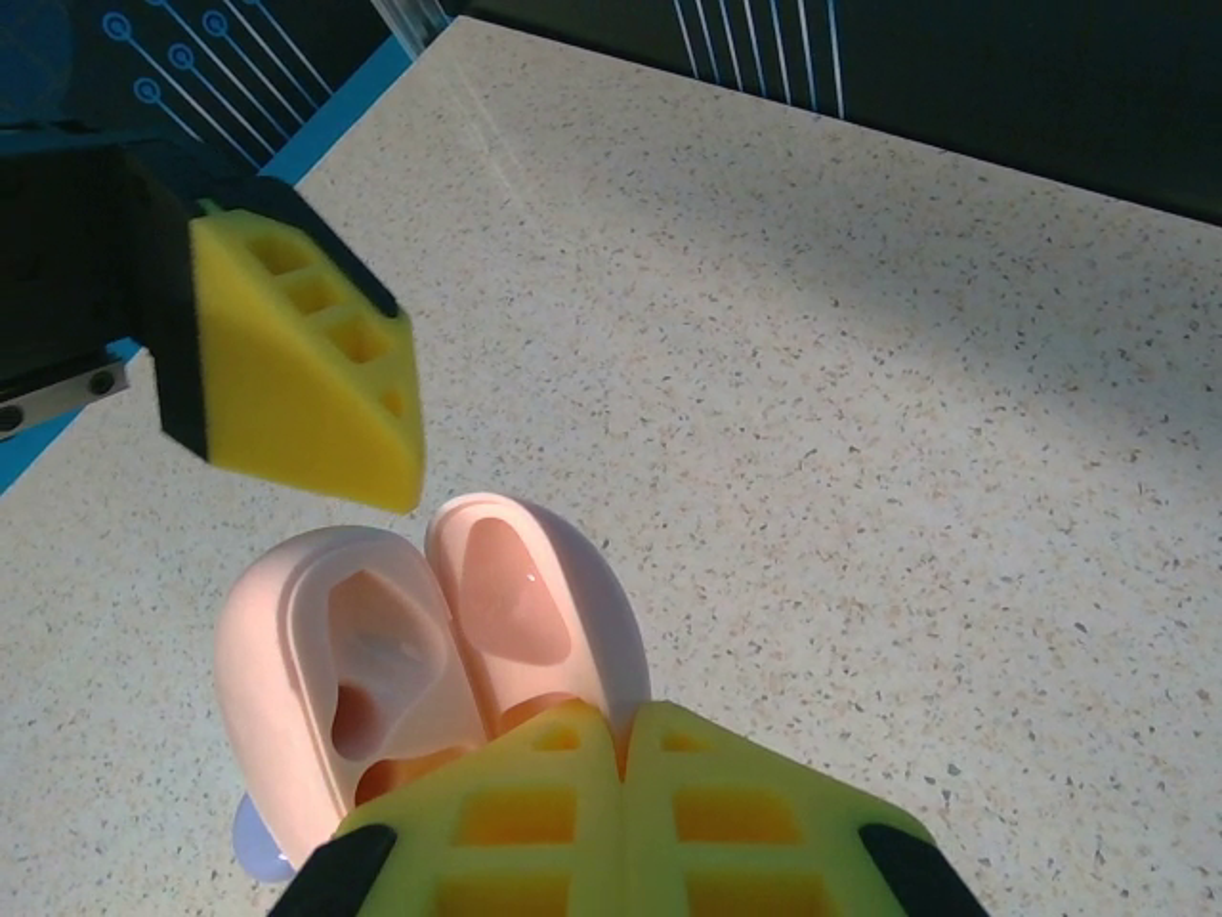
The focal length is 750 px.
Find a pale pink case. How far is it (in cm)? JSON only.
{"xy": [375, 660], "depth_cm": 8.7}
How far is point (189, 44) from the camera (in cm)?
56.8
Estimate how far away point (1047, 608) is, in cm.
27.7
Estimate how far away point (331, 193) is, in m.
0.57
